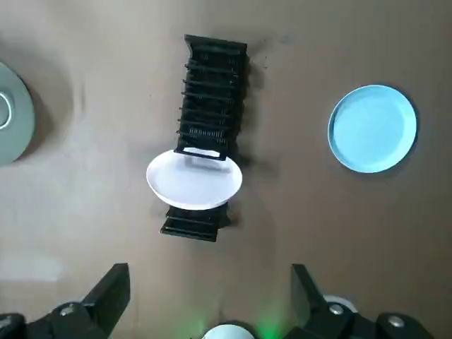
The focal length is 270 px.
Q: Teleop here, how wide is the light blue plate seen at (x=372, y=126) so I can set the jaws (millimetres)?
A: 185
